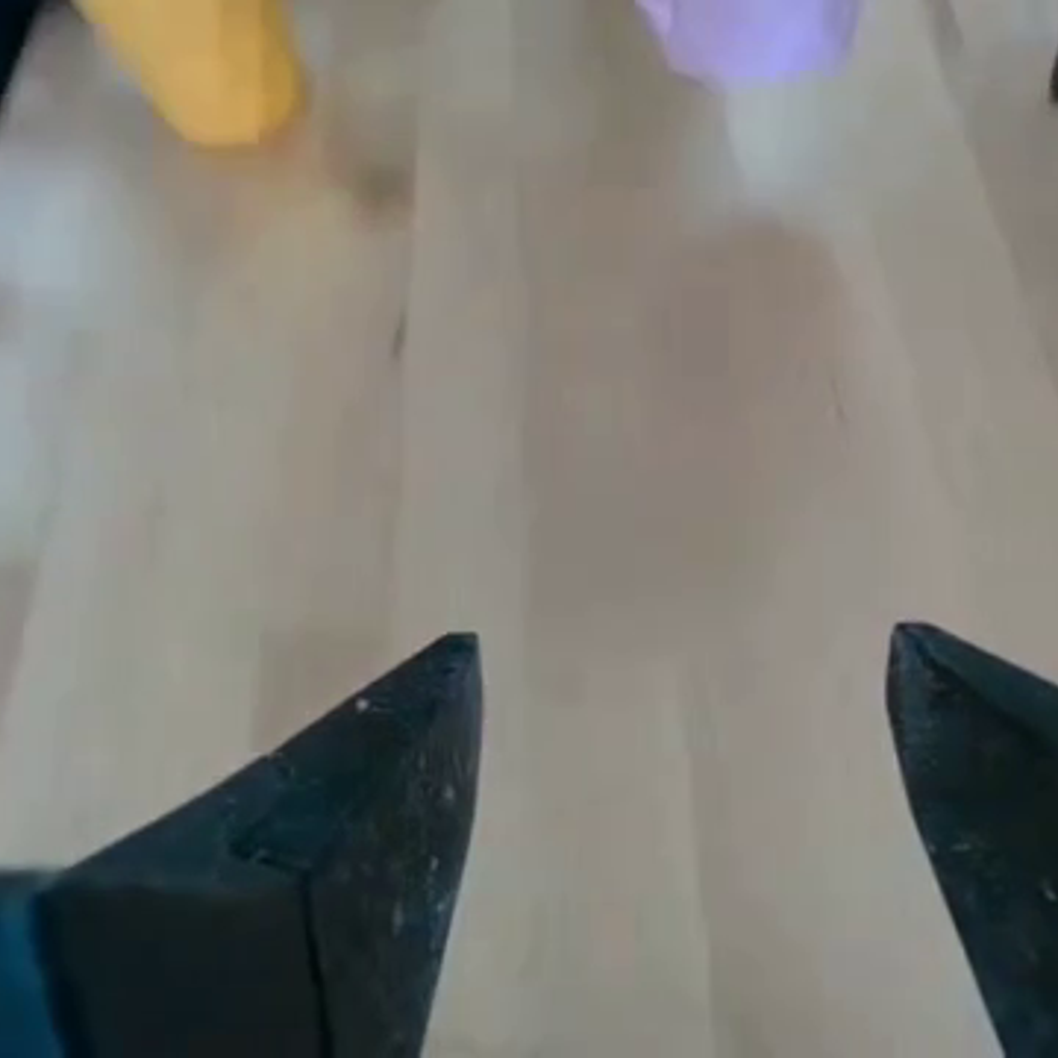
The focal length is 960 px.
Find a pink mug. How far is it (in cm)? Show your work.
Location: (736, 42)
Opposite edges: (662, 42), (850, 42)
Span in the image = 850 - 662 = 188 px
True span ~ 6.4 cm
Depth = focal length * true span / span in the image = 960 * 6.4 / 188 = 32.7 cm
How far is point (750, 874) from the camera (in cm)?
26.7
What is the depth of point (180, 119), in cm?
44.5
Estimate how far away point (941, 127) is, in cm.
39.4
